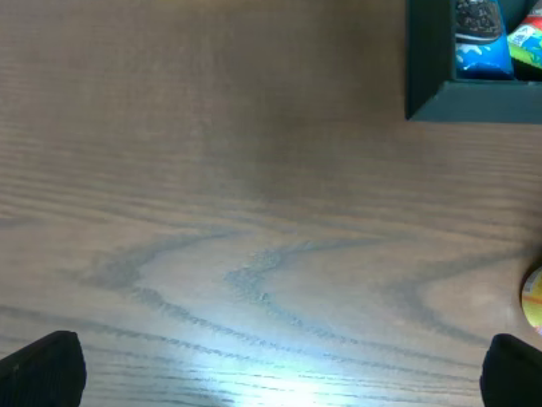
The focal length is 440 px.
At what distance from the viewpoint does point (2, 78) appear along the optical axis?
0.326m

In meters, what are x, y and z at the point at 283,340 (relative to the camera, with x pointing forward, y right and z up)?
(0.303, 0.008, -0.096)

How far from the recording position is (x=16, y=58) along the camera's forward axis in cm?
32.6

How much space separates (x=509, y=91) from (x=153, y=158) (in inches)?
9.26

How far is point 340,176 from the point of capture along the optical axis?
311mm

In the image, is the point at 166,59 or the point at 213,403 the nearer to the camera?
the point at 213,403

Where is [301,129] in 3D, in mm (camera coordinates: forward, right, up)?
(314, 22, 54)

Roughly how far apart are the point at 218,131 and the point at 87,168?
0.099 m

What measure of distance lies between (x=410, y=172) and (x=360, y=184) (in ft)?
0.120

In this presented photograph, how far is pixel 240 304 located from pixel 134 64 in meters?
0.192

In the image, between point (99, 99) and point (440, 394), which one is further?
point (99, 99)

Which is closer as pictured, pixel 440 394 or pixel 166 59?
pixel 440 394

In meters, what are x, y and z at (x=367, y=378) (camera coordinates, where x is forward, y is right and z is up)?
(0.299, 0.067, -0.121)

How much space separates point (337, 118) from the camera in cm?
31.4

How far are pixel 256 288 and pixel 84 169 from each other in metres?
0.151

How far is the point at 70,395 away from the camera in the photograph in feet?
0.304

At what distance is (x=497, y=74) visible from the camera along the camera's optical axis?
25.8 cm

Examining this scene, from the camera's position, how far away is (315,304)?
11.98 inches

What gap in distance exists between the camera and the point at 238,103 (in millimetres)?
317

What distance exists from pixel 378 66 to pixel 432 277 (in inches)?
6.18

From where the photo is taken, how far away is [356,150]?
12.26 inches
